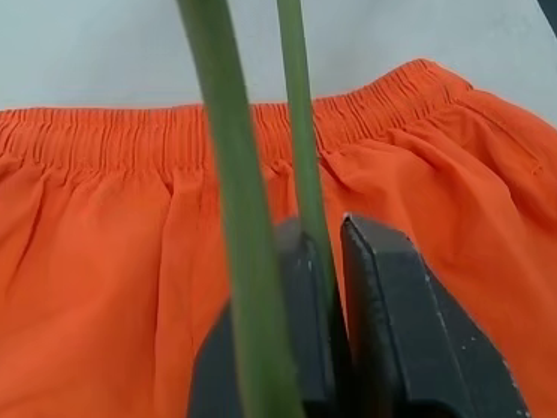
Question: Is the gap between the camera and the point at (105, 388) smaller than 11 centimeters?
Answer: no

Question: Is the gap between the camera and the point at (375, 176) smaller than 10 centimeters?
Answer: no

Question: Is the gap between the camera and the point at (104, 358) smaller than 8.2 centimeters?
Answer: no

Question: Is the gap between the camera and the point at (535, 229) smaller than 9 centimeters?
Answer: no

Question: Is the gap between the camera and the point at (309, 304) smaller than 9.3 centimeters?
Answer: yes

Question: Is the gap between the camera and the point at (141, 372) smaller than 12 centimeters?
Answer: no

